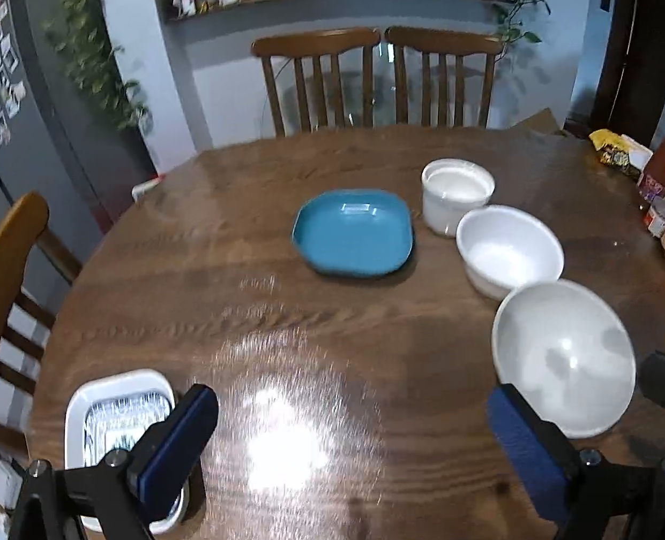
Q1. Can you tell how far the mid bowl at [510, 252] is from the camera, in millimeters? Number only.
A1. 364

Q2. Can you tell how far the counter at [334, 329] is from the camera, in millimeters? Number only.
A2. 335

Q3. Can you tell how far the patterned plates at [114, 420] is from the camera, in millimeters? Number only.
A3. 270

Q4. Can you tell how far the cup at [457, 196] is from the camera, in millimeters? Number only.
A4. 385

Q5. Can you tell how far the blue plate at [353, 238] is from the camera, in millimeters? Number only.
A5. 413

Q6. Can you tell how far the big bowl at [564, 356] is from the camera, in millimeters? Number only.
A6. 262

